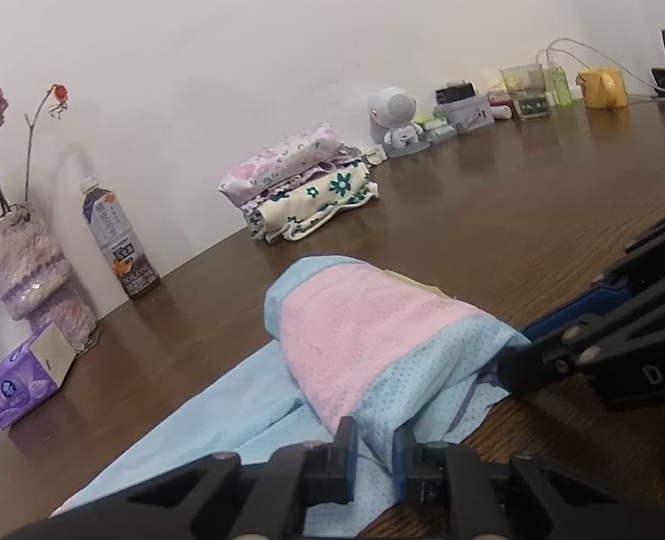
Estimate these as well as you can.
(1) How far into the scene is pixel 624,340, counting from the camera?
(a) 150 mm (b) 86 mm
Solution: (b)
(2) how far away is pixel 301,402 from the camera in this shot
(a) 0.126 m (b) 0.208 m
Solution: (b)
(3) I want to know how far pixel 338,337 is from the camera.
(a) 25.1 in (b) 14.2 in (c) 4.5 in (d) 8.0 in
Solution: (d)
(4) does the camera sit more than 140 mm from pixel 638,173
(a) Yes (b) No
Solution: (a)
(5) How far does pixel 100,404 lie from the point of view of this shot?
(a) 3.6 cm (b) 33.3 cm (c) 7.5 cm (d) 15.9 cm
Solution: (b)
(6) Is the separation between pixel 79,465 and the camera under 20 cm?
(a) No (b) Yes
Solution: (a)
